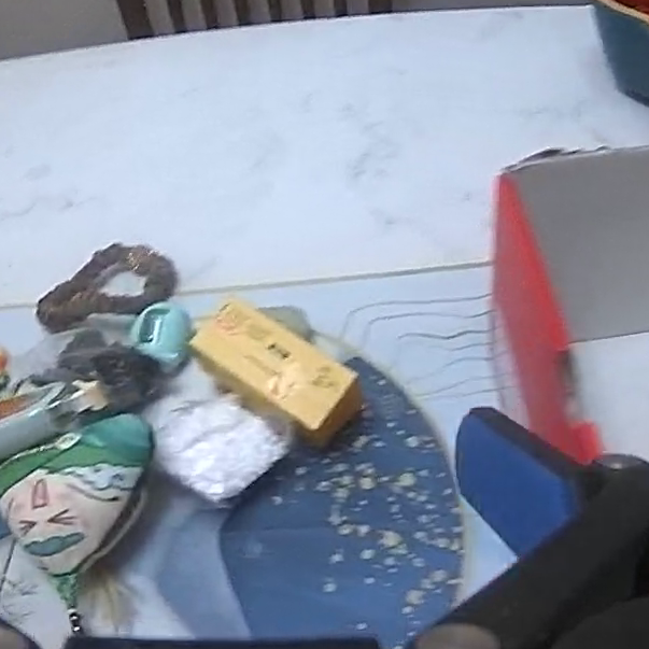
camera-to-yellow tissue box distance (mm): 337
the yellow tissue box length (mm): 78
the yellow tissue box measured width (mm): 37
